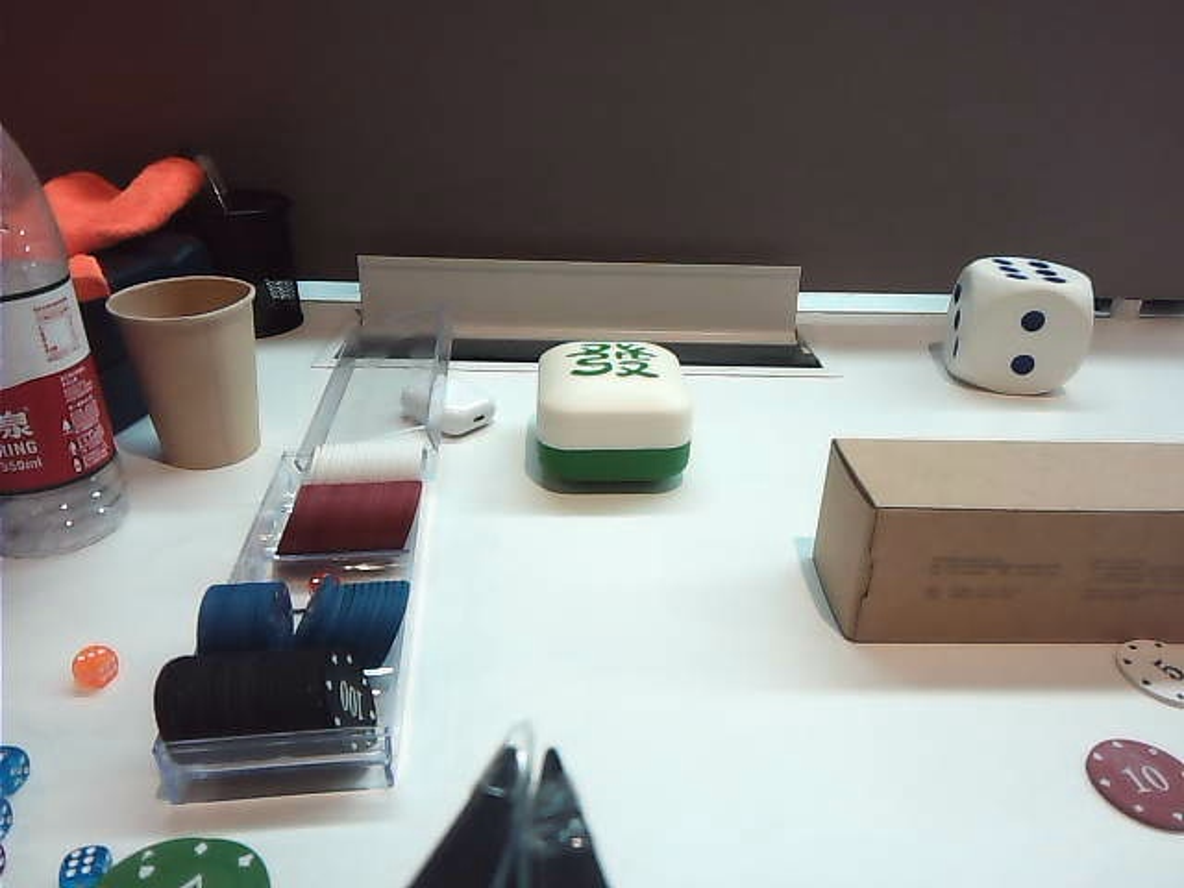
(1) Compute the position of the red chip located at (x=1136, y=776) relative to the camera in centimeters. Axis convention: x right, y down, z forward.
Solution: 18.9, 11.8, 30.1
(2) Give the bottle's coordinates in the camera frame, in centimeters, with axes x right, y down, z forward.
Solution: -25.5, 2.5, 39.6
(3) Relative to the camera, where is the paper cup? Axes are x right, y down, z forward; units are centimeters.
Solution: -21.7, -6.1, 43.6
